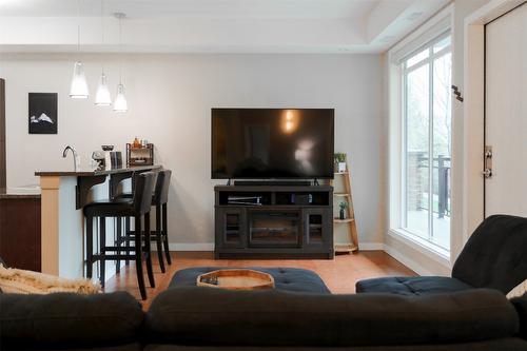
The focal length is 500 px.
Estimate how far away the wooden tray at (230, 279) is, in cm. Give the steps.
Edge pixels: (196, 280), (274, 280)
Physical size ~ 39.0 cm
Apparent size = 274 - 196 = 78 px
Distance from the camera = focal length * physical size / apparent size = 500 * 39.0 / 78 = 250.0 cm
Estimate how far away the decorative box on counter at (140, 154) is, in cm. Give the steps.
Edge pixels: (126, 154), (153, 154)
Physical size ~ 33.4 cm
Apparent size = 153 - 126 = 27 px
Distance from the camera = focal length * physical size / apparent size = 500 * 33.4 / 27 = 618.5 cm
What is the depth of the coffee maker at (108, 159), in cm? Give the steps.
Edge pixels: (91, 157), (122, 157)
Physical size ~ 32.2 cm
Apparent size = 122 - 91 = 31 px
Distance from the camera = focal length * physical size / apparent size = 500 * 32.2 / 31 = 519.4 cm
